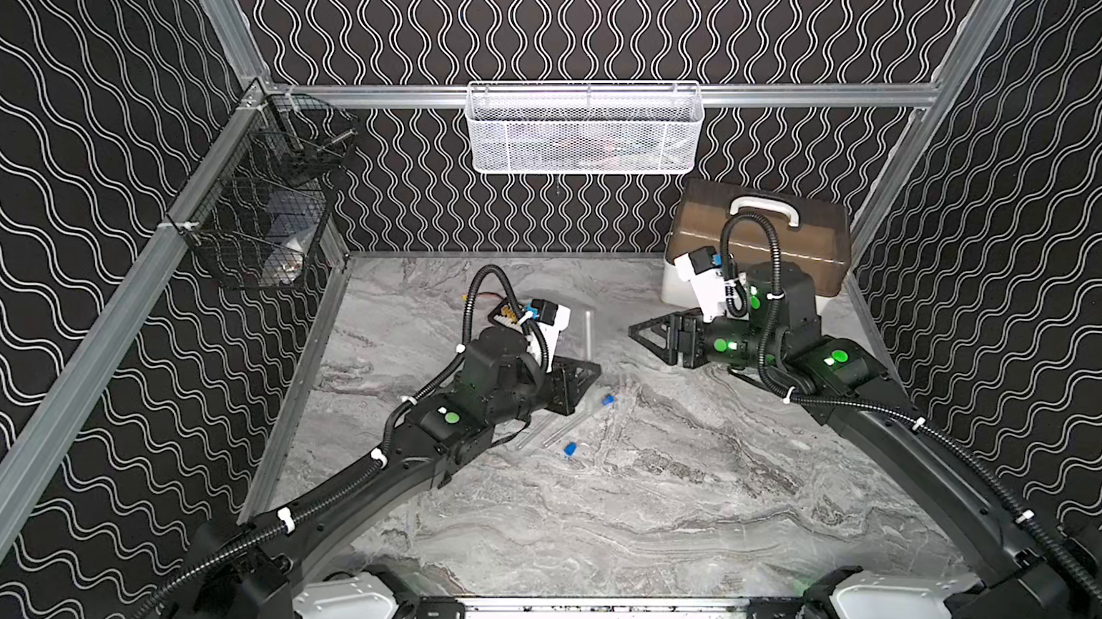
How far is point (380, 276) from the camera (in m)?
1.198
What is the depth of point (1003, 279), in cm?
80.6
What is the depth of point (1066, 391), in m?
0.699
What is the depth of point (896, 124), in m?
1.008
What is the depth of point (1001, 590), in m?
0.406
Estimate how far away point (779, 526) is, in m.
0.855
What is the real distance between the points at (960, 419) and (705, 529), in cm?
47.9
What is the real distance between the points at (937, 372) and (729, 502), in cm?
46.1
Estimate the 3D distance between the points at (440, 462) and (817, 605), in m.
0.511
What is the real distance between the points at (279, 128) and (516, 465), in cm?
73.8
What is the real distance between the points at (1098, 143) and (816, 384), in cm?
51.9
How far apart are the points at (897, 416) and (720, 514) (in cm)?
44.4
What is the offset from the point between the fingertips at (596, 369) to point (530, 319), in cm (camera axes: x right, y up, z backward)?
-8.9, 7.4, 9.8
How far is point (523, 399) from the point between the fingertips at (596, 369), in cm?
15.2
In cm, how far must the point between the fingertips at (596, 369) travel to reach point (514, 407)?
16.5
